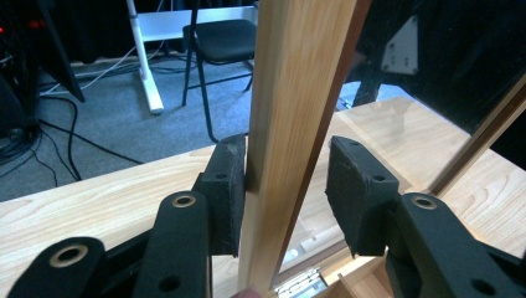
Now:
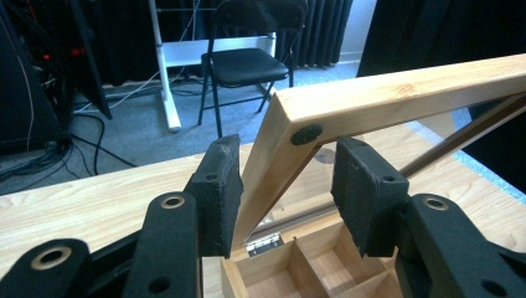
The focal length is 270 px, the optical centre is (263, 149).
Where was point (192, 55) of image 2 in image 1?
[172, 27]
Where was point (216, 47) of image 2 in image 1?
[199, 19]
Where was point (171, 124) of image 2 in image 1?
[153, 106]
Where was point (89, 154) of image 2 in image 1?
[62, 142]
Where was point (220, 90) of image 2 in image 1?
[204, 66]
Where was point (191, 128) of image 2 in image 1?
[175, 109]
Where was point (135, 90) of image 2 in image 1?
[110, 67]
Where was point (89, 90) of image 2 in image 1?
[57, 69]
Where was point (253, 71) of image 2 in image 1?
[241, 46]
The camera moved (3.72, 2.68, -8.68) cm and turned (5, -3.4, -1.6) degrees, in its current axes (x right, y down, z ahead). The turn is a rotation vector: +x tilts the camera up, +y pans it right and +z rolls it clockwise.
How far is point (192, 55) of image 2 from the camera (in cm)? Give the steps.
Match in image 1: (172, 27)
Lens distortion: small
With the camera's turn undone = (172, 27) rotated by (-5, 3.4, 1.6) degrees = (195, 54)
Parallax in x = 195 - 192 = 3 px, too small to triangulate
Depth: about 170.1 cm
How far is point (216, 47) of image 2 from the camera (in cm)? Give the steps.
Match in image 1: (199, 19)
Lens distortion: small
With the camera's turn undone = (199, 19) rotated by (-5, 3.4, 1.6) degrees = (221, 47)
Parallax in x = 221 - 216 = 5 px, too small to triangulate
Depth: about 169.2 cm
